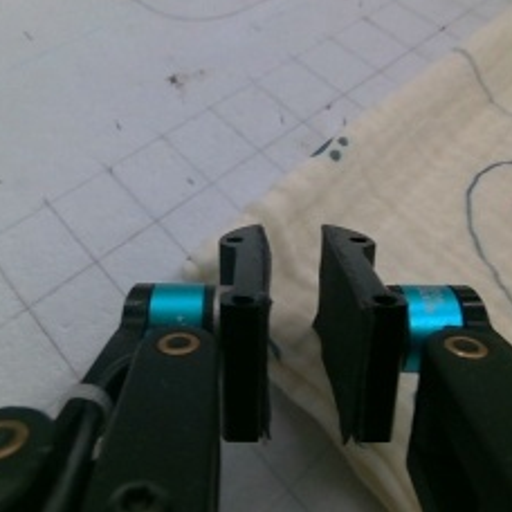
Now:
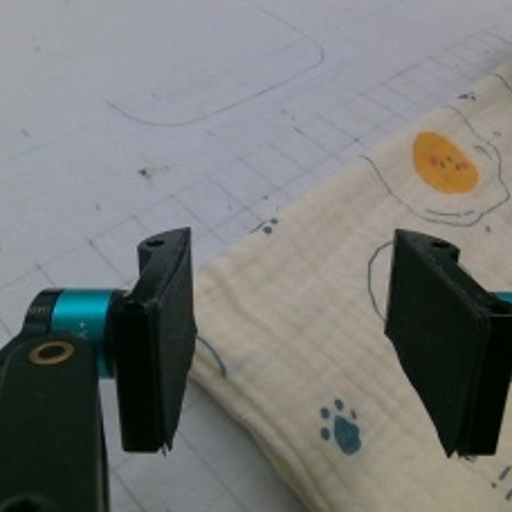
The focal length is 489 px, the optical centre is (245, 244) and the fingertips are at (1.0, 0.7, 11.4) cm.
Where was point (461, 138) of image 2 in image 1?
out of view
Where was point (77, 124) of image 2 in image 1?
[90, 23]
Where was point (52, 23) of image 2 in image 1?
out of view
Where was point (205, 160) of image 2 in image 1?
[250, 61]
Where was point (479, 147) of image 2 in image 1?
out of view
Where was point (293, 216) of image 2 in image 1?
[366, 134]
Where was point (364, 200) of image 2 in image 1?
[458, 112]
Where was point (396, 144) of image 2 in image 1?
[501, 32]
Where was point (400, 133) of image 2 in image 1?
[506, 17]
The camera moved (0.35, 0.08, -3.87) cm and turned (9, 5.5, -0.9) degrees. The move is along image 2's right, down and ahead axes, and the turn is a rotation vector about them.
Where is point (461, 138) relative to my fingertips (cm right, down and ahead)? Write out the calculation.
In image 1: out of view, so can't triangulate
Estimated depth ~ 24.4 cm
Right of the camera ~ 10.9 cm
Down from the camera ~ -5.4 cm
From the fingertips = (right, down, depth) - fingertips = (10.9, -5.4, 24.4) - (1.0, 0.7, 11.4) = (9.9, -6.1, 13.0) cm
Is that point where the fingertips would close? no
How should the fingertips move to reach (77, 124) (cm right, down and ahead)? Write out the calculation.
In image 1: (90, 23)
Lens distortion: small
Without the rotation = (90, 23) rotated by (-9, -5.5, 0.9) degrees = (50, 102)
Disparity in x = 50 - 77 = -27 px
Pixels from centre = 50 - 245 = -195 px
Depth = (focal length * move right - pixels from centre * move ahead) / disparity = (489 * 0.35 - (-195) * (-3.87)) / (-27) = (171.15 - 754.65) / (-27) = -583.5 / (-27) = 21.6 cm
Right of the camera = (x - centre x) * depth / focal length = (77 - 245) * 21.6 / 489 = -7.4 cm
Down from the camera = (y - centre y) * depth / focal length = (124 - 244) * 21.6 / 489 = -5.3 cm
From the fingertips = (right, down, depth) - fingertips = (-7.4, -5.3, 21.6) - (1.0, 0.7, 11.4) = (-8.4, -6.0, 10.2) cm
Is that point where the fingertips would close? no
